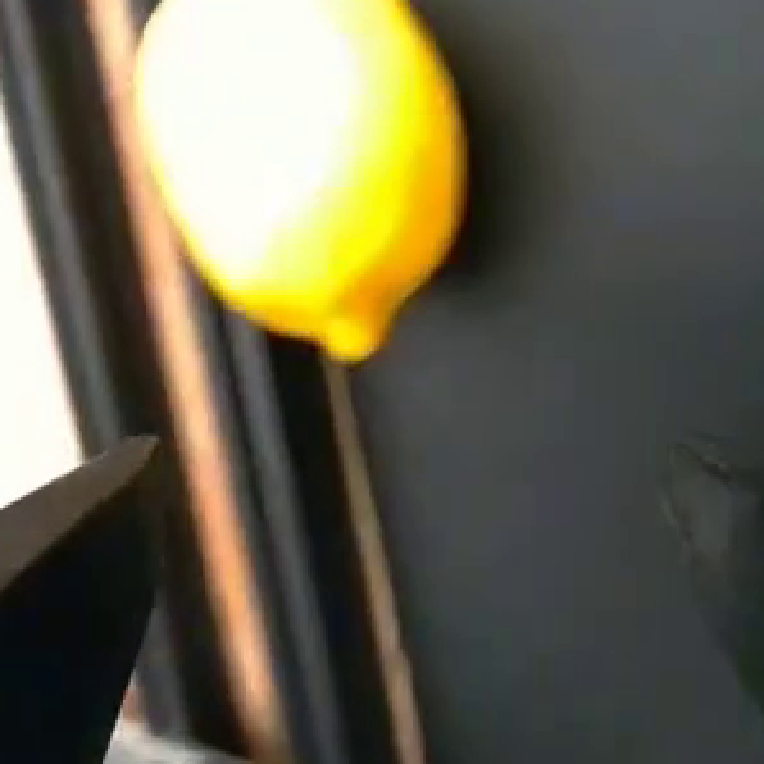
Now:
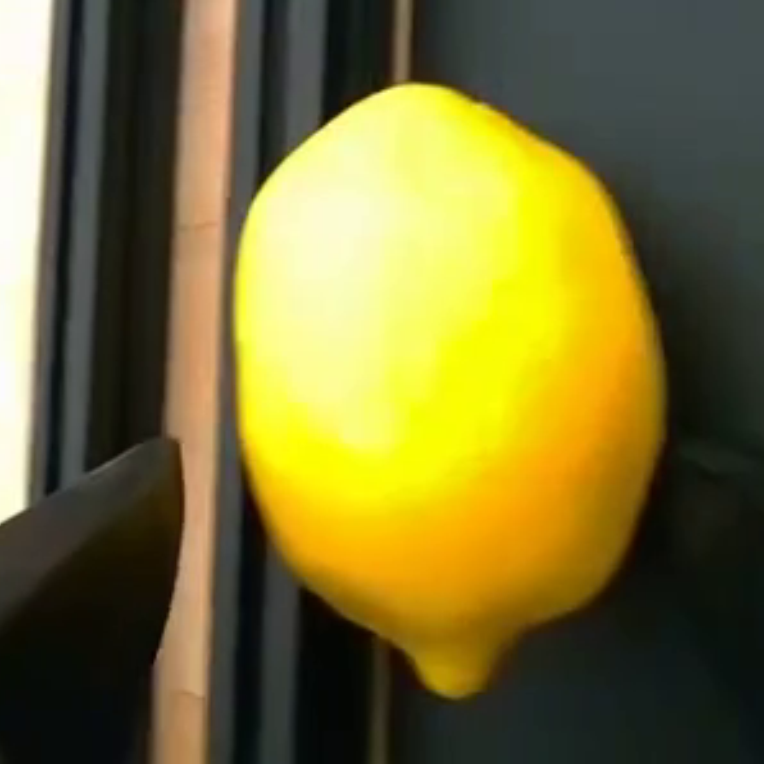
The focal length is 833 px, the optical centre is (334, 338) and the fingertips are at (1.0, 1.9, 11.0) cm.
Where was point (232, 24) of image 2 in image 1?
out of view
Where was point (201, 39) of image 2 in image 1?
out of view
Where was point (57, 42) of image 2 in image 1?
out of view
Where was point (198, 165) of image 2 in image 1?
[111, 43]
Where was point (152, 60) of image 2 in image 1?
out of view
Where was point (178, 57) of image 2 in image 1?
out of view
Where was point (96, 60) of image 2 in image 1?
out of view
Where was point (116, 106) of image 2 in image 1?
[37, 8]
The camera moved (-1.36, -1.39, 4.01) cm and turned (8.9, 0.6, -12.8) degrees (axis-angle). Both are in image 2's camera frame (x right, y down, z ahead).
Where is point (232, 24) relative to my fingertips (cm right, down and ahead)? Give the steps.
Same point in image 1: out of view, so can't triangulate
Depth ≈ 13.9 cm
Right of the camera = (x - centre x) × depth / focal length = (232 - 334) × 13.9 / 833 = -1.7 cm
Down from the camera = (y - centre y) × depth / focal length = (24 - 338) × 13.9 / 833 = -5.2 cm
Offset = (right, down, depth) - fingertips = (-1.7, -5.2, 13.9) - (1.0, 1.9, 11.0) = (-2.7, -7.1, 2.9) cm
Would closing now pinch that exact spot? no
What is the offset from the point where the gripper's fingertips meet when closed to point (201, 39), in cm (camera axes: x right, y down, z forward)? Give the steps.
Same point in image 1: out of view, so can't triangulate
Depth ≈ 14.4 cm
Right of the camera = (x - centre x) × depth / focal length = (201 - 334) × 14.4 / 833 = -2.3 cm
Down from the camera = (y - centre y) × depth / focal length = (39 - 338) × 14.4 / 833 = -5.2 cm
Offset = (right, down, depth) - fingertips = (-2.3, -5.2, 14.4) - (1.0, 1.9, 11.0) = (-3.3, -7.1, 3.4) cm
Would closing now pinch that exact spot? no
